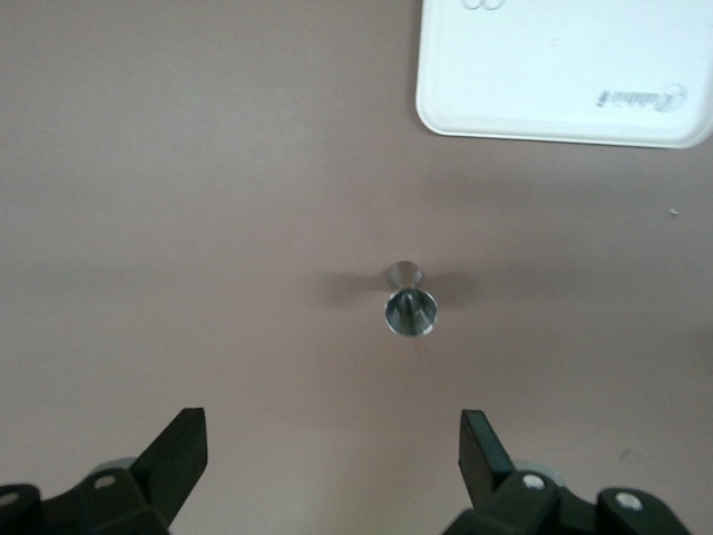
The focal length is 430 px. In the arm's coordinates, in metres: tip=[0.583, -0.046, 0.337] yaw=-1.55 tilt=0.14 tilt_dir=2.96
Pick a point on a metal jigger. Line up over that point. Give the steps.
Metal jigger: at (412, 309)
Going straight down, the gripper lands at: (358, 260)
Gap right in the picture: about 0.052 m
Gap up in the picture: about -0.024 m
Picture right, in the arm's axes = (cos(yaw), sin(yaw)) = (cos(-1.55), sin(-1.55)) = (0.021, -1.000)
Picture up, in the arm's axes = (-sin(yaw), cos(yaw)) = (1.000, 0.021)
Move = gap right * picture right + gap up * picture up = 0.052 * (0.021, -1.000) + (-0.024) * (1.000, 0.021) = (-0.023, -0.053) m
New position = tip + move = (0.583, -0.046) + (-0.023, -0.053) = (0.560, -0.099) m
Length of the move = sqrt((-0.023)^2 + (-0.053)^2) = 0.058 m
Already lined up (within 0.02 m)? 0.058 >= 0.02, so no
